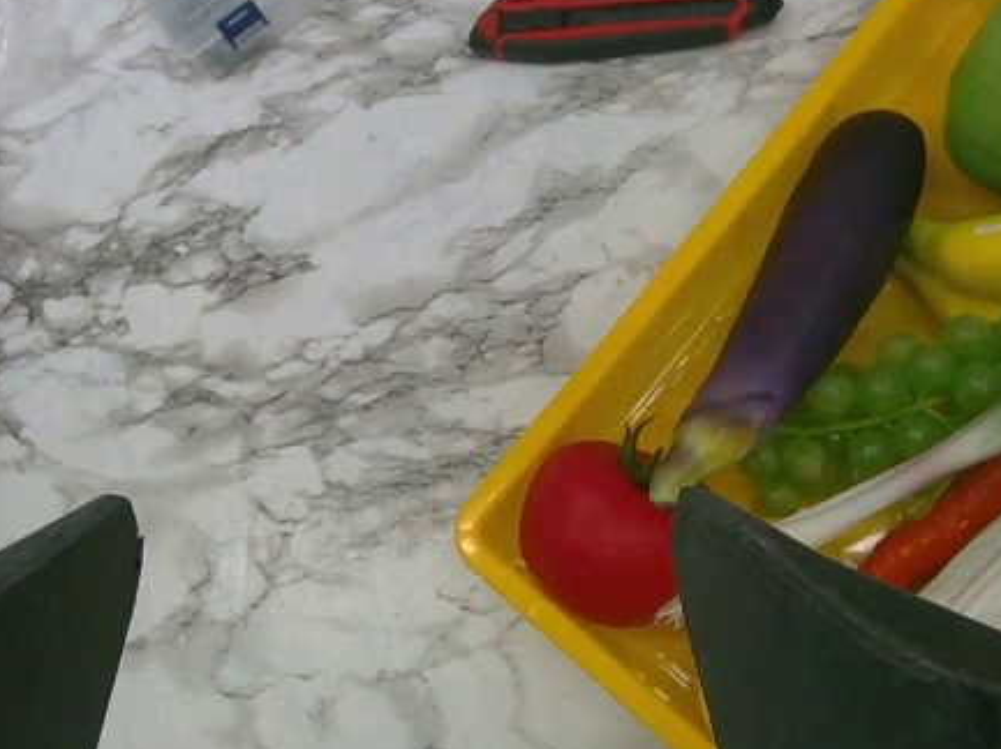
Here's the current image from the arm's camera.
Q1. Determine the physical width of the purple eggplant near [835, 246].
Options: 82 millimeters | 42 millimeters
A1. 42 millimeters

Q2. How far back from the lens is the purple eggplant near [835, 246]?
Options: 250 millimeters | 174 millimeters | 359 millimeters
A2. 359 millimeters

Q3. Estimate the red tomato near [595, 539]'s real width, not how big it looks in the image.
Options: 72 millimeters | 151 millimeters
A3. 72 millimeters

